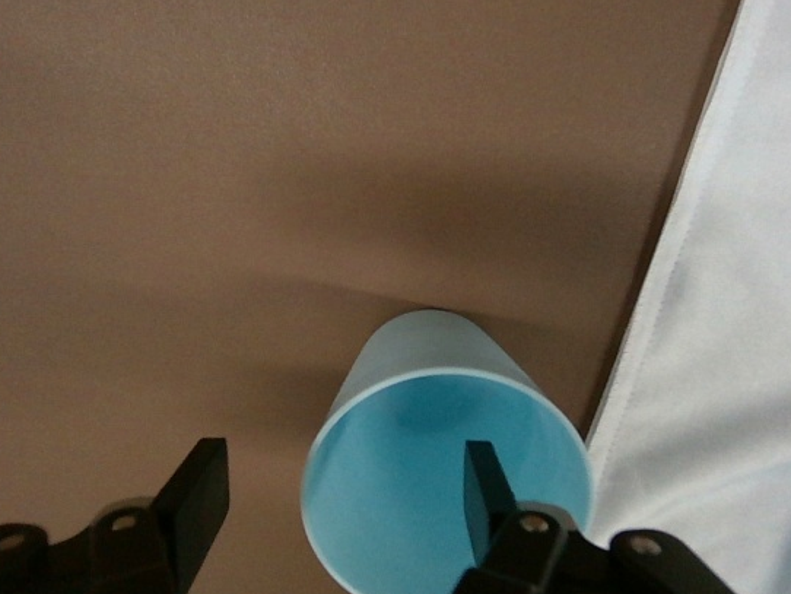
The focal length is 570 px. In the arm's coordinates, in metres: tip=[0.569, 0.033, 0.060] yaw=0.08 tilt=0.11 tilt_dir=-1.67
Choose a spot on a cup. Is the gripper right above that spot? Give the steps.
Cup: at (431, 386)
Spot straight below the gripper: (351, 433)
Offset right in the picture ≈ 0.030 m
Offset up in the picture ≈ 0.003 m
Picture right, in the arm's axes = (cos(yaw), sin(yaw)) = (cos(0.08), sin(0.08)) = (0.997, 0.080)
Picture up, in the arm's axes = (-sin(yaw), cos(yaw)) = (-0.080, 0.997)
Move = offset right · picture right + offset up · picture up = 0.030 · (0.997, 0.080) + 0.003 · (-0.080, 0.997) = (0.030, 0.005) m
Goal = tip + move = (0.569, 0.033) + (0.030, 0.005) = (0.599, 0.038) m
Length of the move = √(0.030² + 0.005²) = 0.030 m
Lined up (within 0.02 m)? 0.030 ≥ 0.02, so no
